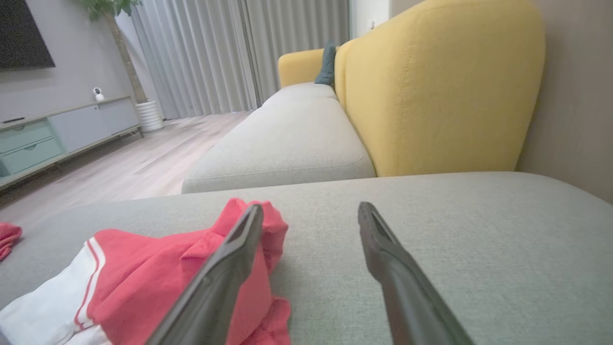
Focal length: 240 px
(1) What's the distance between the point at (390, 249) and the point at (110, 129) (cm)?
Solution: 318.2 cm
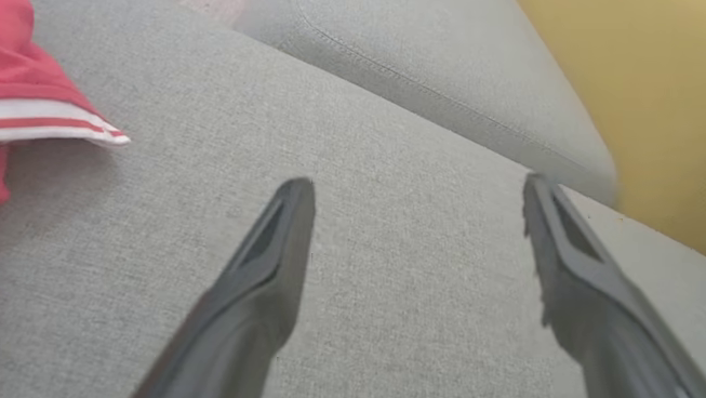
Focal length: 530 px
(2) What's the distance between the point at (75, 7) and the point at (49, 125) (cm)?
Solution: 18.0 cm
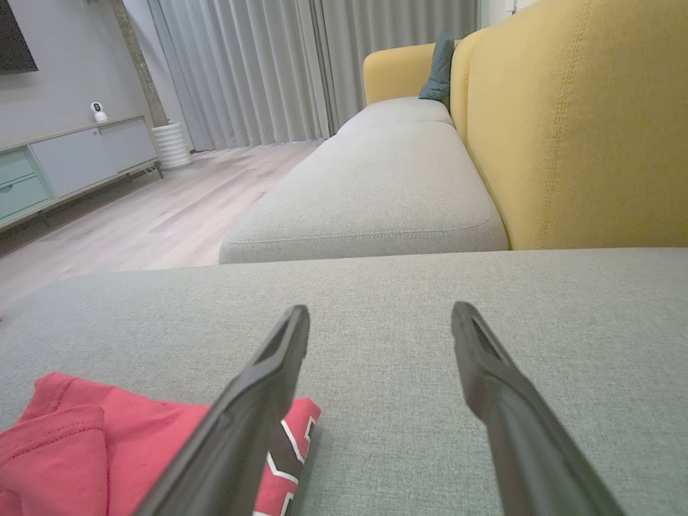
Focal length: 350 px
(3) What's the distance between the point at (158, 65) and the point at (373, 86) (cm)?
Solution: 231.6 cm
